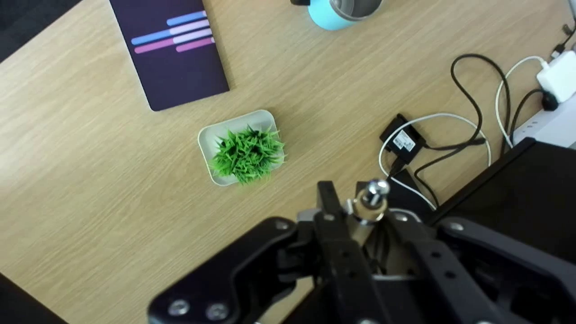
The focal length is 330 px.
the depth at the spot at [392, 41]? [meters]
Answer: 0.625m.
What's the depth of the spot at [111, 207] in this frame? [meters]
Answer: 0.576m.
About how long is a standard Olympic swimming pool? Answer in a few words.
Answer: 50 metres
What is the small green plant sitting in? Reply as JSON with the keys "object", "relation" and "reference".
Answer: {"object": "green plant", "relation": "in", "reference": "white square pot"}
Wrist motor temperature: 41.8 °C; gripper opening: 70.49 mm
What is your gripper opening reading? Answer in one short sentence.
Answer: My gripper opening reads 70.49 mm.
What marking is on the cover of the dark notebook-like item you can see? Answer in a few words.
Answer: Blue, pink and pale rounded stripes
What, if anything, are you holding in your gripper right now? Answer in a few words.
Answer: Nothing that can be seen
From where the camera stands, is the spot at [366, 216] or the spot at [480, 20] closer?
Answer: The spot at [366, 216].
